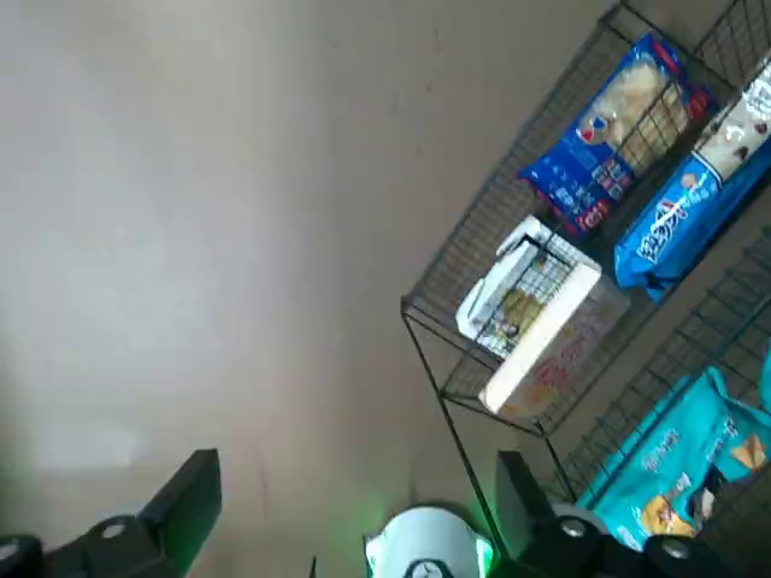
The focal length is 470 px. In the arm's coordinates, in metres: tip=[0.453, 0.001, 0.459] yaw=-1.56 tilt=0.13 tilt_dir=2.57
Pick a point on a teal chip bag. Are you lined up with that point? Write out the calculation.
Teal chip bag: pixel (707, 440)
Where the gripper would land: (406, 254)
Error right in the image: about 0.154 m
Error up in the image: about -0.032 m
Image right, in the arm's axes = (cos(yaw), sin(yaw)) = (cos(-1.56), sin(-1.56)) = (0.011, -1.000)
Image up, in the arm's axes = (-sin(yaw), cos(yaw)) = (1.000, 0.011)
Move = error right * image right + error up * image up = 0.154 * (0.011, -1.000) + (-0.032) * (1.000, 0.011) = (-0.030, -0.154) m
Goal = tip + move = (0.453, 0.001) + (-0.030, -0.154) = (0.423, -0.153) m
Length of the move = sqrt((-0.030)^2 + (-0.154)^2) = 0.157 m
Lined up (within 0.02 m)? 0.157 >= 0.02, so no
